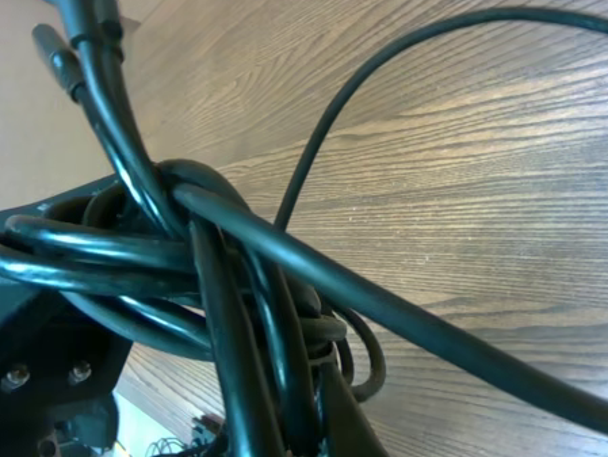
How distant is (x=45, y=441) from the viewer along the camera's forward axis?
0.452 ft

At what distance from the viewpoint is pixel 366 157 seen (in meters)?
0.43

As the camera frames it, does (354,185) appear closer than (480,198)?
No

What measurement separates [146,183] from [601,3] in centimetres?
32.6

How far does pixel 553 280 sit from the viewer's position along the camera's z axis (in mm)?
297

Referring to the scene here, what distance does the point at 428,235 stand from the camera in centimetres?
37.4

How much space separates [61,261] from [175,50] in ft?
2.67

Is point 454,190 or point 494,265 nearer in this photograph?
point 494,265

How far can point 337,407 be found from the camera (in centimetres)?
7.1

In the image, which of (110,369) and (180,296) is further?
(110,369)

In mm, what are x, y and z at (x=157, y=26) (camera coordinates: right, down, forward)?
(-297, -411, 887)

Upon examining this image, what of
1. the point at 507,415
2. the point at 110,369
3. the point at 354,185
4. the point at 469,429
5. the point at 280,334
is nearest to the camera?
the point at 280,334

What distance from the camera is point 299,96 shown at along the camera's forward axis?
20.44 inches

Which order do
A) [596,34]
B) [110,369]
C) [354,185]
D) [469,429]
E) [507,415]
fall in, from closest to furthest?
[110,369], [596,34], [507,415], [469,429], [354,185]

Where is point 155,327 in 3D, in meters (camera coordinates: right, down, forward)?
(-0.034, 0.023, 0.102)

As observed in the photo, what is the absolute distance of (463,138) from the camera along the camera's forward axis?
354 mm

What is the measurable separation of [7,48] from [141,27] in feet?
0.86

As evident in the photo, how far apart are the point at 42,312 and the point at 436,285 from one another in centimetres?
31.3

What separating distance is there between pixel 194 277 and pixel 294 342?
2.6 cm

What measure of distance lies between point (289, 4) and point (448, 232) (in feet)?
1.21

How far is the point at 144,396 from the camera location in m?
0.83

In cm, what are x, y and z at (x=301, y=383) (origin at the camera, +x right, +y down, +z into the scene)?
(0.0, 2.9, 8.3)

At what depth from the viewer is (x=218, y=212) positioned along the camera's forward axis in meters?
0.09
